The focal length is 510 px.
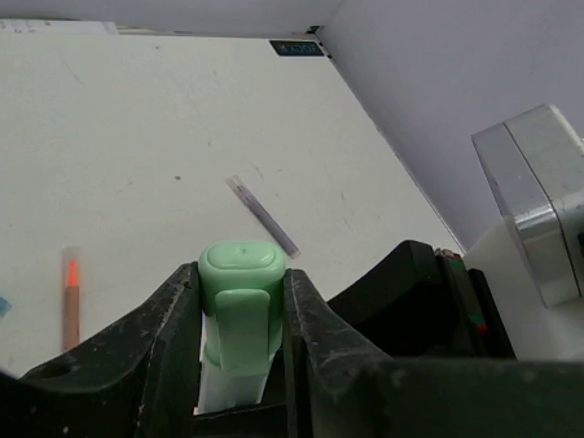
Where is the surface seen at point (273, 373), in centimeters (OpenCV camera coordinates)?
(-0.7, 5.7, 18.6)

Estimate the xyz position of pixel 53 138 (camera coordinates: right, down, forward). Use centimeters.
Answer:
(-24.0, -8.2, 49.7)

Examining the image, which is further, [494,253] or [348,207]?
[348,207]

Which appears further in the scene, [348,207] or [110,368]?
[348,207]

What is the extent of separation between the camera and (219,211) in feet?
1.839

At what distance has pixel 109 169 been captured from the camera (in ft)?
1.683

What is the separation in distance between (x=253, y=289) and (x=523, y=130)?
0.084m

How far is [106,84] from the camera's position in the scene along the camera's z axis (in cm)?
57.3

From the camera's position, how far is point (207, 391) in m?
0.174

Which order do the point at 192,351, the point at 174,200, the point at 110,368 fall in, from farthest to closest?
the point at 174,200 → the point at 192,351 → the point at 110,368

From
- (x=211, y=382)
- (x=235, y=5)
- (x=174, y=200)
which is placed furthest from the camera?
(x=235, y=5)

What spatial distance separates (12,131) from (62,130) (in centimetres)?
4.9

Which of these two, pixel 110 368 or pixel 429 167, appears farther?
pixel 429 167

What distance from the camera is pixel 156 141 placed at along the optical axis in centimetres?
56.5

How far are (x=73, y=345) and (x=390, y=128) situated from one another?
2.104 ft

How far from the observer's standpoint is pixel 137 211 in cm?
50.4

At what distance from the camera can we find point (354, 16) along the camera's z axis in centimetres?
87.8

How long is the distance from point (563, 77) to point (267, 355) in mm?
681

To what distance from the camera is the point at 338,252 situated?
62.7 centimetres

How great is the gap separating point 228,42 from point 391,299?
0.650 meters

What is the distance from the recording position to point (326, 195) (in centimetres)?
67.2

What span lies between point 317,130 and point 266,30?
226mm

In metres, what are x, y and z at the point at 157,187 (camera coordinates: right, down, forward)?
(-0.143, -0.034, 0.534)
